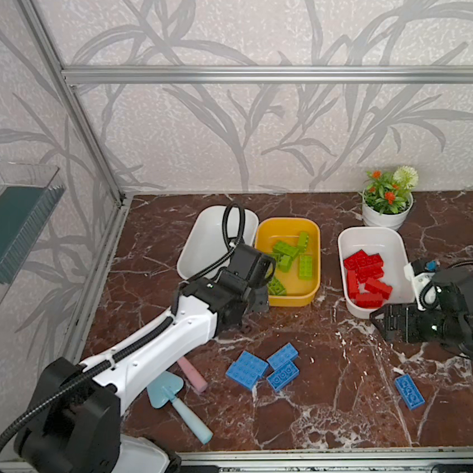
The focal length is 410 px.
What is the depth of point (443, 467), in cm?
76.8
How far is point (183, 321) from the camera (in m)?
0.547
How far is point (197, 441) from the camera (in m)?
0.797
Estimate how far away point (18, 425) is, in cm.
39.5
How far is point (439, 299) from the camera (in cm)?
64.0
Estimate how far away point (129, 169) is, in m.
1.199
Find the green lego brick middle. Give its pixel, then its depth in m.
(306, 271), 1.033 m
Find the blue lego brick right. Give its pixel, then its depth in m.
(411, 395), 0.843 m
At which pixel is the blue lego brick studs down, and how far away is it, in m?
(283, 374), 0.870 m
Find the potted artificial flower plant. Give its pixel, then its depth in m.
(387, 199), 1.017 m
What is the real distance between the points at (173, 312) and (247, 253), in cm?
16.3
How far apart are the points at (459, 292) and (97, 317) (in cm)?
81.5
